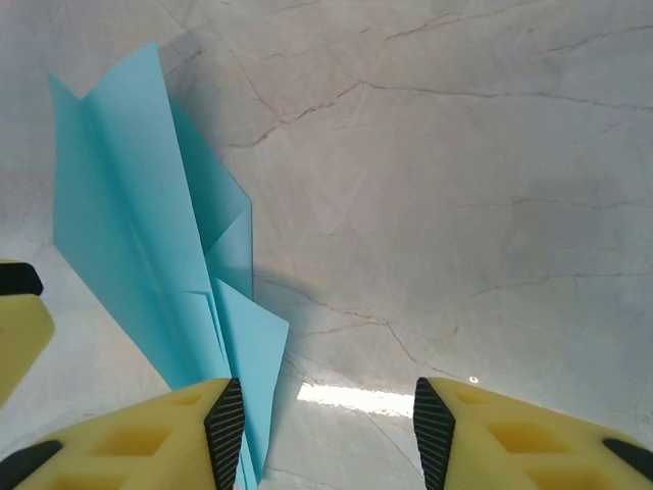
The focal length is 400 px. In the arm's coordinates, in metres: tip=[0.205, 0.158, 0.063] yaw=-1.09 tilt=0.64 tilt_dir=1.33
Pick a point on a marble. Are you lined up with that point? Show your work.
Marble: pixel (441, 158)
Spot straight below the gripper: (404, 338)
Error right in the picture ≈ 0.013 m
Error up in the picture ≈ 0.061 m
Picture right, in the arm's axes = (cos(yaw), sin(yaw)) = (cos(-1.09), sin(-1.09)) = (0.462, -0.887)
Picture up, in the arm's axes = (-sin(yaw), cos(yaw)) = (0.887, 0.462)
Move = error right · picture right + error up · picture up = 0.013 · (0.462, -0.887) + 0.061 · (0.887, 0.462) = (0.060, 0.017) m
Target = tip + move = (0.205, 0.158) + (0.060, 0.017) = (0.265, 0.175) m
Distance to move = √(0.060² + 0.017²) = 0.062 m
Lined up (within 0.02 m)? 0.062 ≥ 0.02, so no
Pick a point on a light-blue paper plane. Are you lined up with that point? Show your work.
Light-blue paper plane: pixel (153, 216)
Spot straight below the gripper: (404, 338)
Error right in the picture ≈ -0.104 m
Error up in the picture ≈ 0.044 m
Picture right, in the arm's axes = (cos(yaw), sin(yaw)) = (cos(-1.09), sin(-1.09)) = (0.462, -0.887)
Picture up, in the arm's axes = (-sin(yaw), cos(yaw)) = (0.887, 0.462)
Move = error right · picture right + error up · picture up = -0.104 · (0.462, -0.887) + 0.044 · (0.887, 0.462) = (-0.009, 0.113) m
Target = tip + move = (0.205, 0.158) + (-0.009, 0.113) = (0.196, 0.271) m
Distance to move = √((-0.009)² + 0.113²) = 0.113 m
Lined up (within 0.02 m)? 0.113 ≥ 0.02, so no
